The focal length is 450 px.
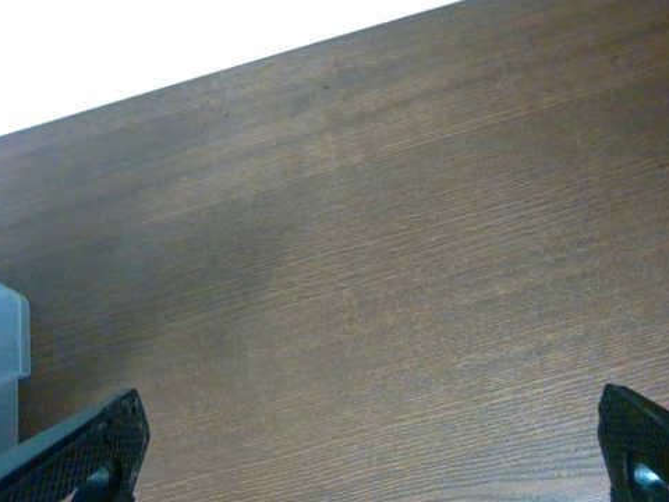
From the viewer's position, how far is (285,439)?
0.999ft

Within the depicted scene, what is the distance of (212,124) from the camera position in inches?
16.65

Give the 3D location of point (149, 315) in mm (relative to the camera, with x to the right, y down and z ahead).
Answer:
(-142, 50, 358)

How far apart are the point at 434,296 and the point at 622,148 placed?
193 millimetres

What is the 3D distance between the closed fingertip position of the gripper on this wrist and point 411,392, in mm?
220

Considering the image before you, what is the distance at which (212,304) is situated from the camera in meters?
0.352

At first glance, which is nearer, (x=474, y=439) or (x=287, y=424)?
(x=474, y=439)

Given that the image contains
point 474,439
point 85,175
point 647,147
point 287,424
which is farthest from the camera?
point 85,175

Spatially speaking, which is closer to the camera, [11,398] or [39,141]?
[11,398]

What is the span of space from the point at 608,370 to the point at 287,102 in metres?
0.336

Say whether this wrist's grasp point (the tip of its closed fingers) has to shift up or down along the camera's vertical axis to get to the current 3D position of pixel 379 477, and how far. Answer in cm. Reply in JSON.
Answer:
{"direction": "down", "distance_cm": 10.9}

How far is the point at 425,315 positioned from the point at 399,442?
0.086 m

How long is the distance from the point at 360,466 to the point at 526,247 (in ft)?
0.629

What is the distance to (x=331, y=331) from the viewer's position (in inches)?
12.90

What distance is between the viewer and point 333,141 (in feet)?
1.285

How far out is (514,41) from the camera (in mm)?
401

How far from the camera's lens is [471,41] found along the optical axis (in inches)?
16.14

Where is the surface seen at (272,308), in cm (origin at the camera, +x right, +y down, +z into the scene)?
(-4.6, 4.3, 34.2)

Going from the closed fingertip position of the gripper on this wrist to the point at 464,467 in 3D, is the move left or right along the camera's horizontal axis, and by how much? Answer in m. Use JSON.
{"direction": "right", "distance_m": 0.076}

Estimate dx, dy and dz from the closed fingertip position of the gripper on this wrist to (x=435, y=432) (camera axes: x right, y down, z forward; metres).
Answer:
(0.060, 0.083, 0.194)

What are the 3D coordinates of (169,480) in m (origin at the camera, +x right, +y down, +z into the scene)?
(-0.110, 0.154, 0.308)

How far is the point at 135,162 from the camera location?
1.379 ft

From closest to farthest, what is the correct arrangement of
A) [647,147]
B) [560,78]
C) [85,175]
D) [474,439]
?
[474,439] < [647,147] < [560,78] < [85,175]

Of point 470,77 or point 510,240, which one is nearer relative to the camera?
point 510,240

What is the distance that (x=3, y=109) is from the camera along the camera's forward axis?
44.2cm

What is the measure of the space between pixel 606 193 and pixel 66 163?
1.543ft

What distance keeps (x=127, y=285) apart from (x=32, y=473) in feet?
1.076
